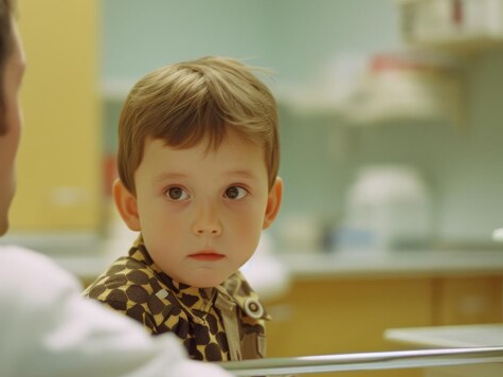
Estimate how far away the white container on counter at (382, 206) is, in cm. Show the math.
Endpoints: (334, 229), (432, 228)
Real size ≈ 26.7 cm
Size in pixels = √((432 − 334)² + (229 − 228)²) = 98 px
Focal length ≈ 870 px
Distance from the camera = focal length × real size / size in pixels = 870 × 26.7 / 98 = 237.0 cm
